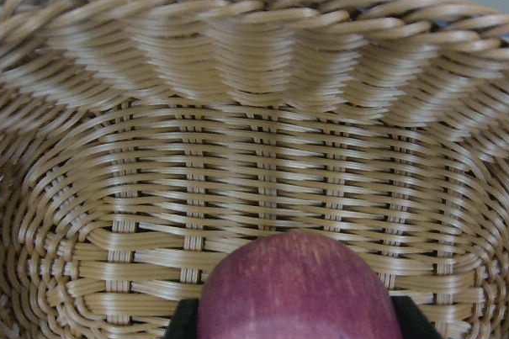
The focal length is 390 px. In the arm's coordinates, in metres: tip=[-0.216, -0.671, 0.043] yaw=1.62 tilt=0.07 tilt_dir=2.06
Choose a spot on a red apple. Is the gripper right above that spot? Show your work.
Red apple: at (293, 304)
Spot straight below the gripper: (293, 314)
Gap right in the picture ≈ -0.004 m
Gap up in the picture ≈ 0.019 m
Picture right, in the arm's axes = (cos(yaw), sin(yaw)) = (cos(1.62), sin(1.62)) = (-0.049, 0.999)
Picture up, in the arm's axes = (-sin(yaw), cos(yaw)) = (-0.999, -0.049)
Move = gap right * picture right + gap up * picture up = -0.004 * (-0.049, 0.999) + 0.019 * (-0.999, -0.049) = (-0.019, -0.005) m
Target = tip + move = (-0.216, -0.671) + (-0.019, -0.005) = (-0.235, -0.676) m
Length of the move = sqrt((-0.019)^2 + (-0.005)^2) = 0.01965 m
Lined up (within 0.02 m)? 0.01965 < 0.02, so yes
